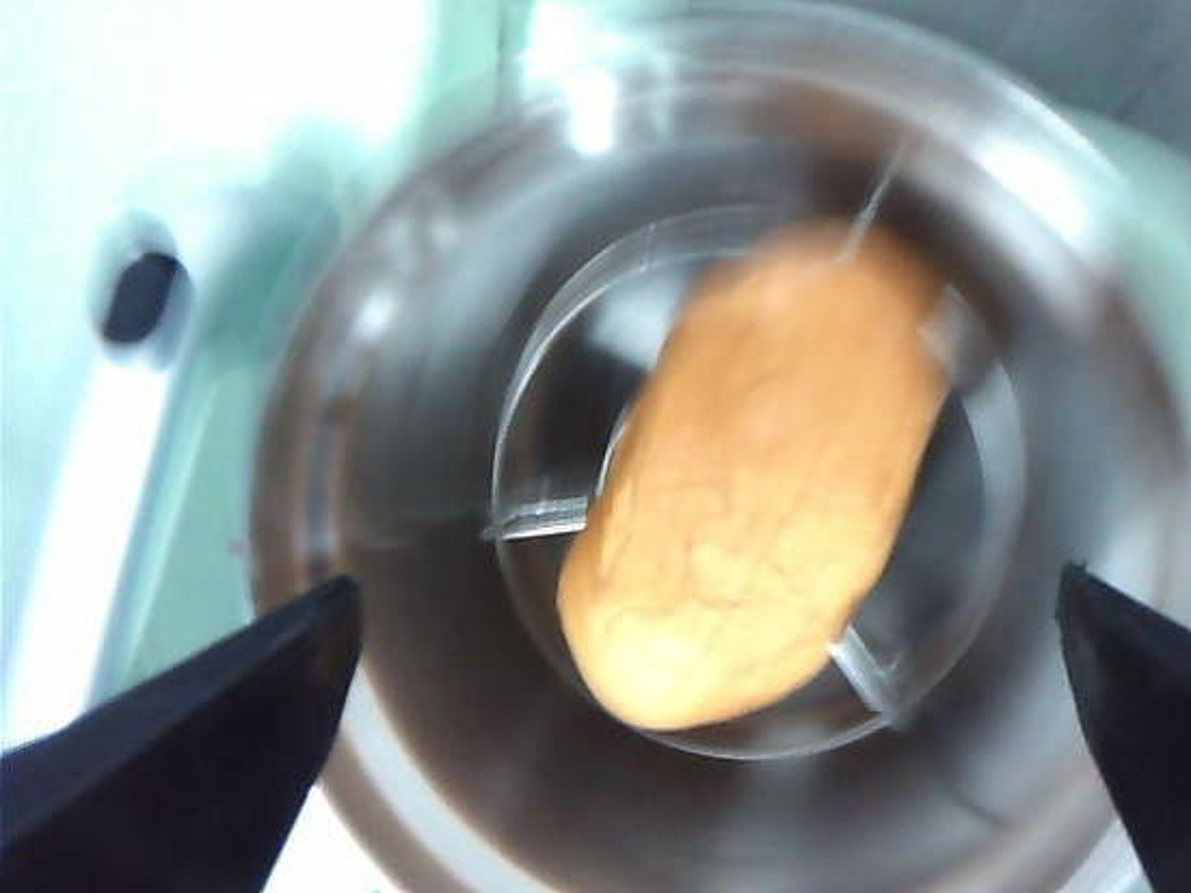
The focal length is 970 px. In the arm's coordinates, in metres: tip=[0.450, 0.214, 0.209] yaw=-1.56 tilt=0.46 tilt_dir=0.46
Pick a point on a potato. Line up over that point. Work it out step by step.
Potato: at (742, 526)
Going straight down, the gripper lands at: (782, 538)
Gap right in the image ~ -0.008 m
Gap up in the image ~ 0.001 m
Image right, in the arm's axes = (cos(yaw), sin(yaw)) = (cos(-1.56), sin(-1.56)) = (0.011, -1.000)
Image up, in the arm's axes = (-sin(yaw), cos(yaw)) = (1.000, 0.011)
Move = gap right * image right + gap up * image up = -0.008 * (0.011, -1.000) + 0.001 * (1.000, 0.011) = (0.001, 0.008) m
Goal = tip + move = (0.450, 0.214) + (0.001, 0.008) = (0.451, 0.222) m
Distance to move = sqrt(0.001**2 + 0.008**2) = 0.008 m
Lined up before moving (within 0.02 m)? 0.008 < 0.02, so yes
